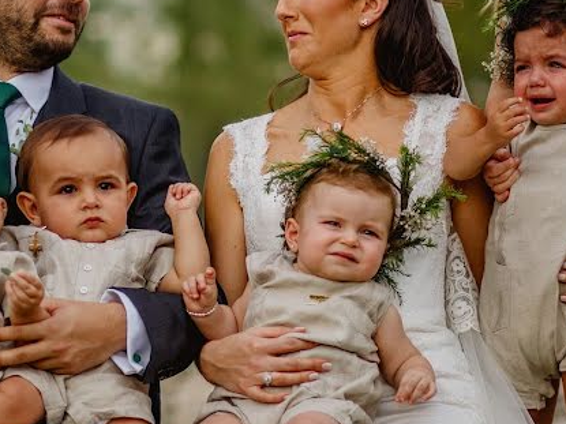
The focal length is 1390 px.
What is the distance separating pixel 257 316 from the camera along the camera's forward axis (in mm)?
4085

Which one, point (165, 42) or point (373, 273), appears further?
point (165, 42)

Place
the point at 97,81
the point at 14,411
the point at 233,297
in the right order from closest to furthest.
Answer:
the point at 14,411 < the point at 233,297 < the point at 97,81

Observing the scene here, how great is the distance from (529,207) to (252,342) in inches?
39.1

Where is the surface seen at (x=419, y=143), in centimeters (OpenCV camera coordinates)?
(43, -22, 449)

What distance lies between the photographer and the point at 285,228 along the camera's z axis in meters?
4.13

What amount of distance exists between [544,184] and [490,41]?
14.7 metres

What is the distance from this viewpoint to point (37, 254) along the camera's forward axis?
408 cm

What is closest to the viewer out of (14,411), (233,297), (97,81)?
(14,411)

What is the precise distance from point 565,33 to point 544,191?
48cm

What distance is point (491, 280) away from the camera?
4.38m

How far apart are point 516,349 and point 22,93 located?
1.78 metres

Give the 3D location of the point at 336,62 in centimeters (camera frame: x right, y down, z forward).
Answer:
(18, -50, 463)

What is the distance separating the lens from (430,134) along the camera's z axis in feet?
14.8

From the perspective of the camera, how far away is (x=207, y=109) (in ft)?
91.3

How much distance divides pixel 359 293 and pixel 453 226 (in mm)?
710

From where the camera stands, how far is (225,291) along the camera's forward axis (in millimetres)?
4464

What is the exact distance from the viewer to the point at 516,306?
14.1 ft

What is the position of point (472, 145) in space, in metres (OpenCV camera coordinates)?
(0.58, -0.21, 4.31)

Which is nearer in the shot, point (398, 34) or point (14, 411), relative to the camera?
point (14, 411)

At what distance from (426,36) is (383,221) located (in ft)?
2.95

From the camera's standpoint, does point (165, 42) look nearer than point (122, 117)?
No

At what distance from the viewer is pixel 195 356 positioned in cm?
415
